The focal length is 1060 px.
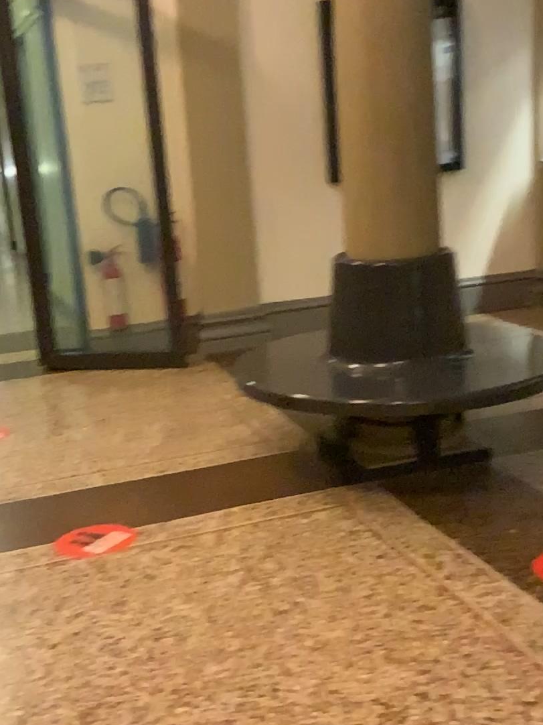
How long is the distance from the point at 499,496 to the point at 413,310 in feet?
2.60

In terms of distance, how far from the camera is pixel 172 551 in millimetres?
3659

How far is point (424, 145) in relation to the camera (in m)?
4.15

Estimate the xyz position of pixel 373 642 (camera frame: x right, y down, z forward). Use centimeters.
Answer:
(28, 77, 295)

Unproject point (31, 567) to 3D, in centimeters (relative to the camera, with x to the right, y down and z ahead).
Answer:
(-81, 70, 363)

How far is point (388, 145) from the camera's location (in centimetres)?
408

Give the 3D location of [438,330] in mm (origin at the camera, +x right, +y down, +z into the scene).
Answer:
(664, -126, 4221)

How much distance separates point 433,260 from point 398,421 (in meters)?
0.66

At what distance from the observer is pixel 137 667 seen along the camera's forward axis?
290 cm

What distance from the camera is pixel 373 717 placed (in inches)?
102

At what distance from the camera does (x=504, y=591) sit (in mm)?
3183

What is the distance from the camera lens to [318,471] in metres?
4.30

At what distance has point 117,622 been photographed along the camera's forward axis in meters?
3.18

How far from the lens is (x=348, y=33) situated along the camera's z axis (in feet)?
13.2
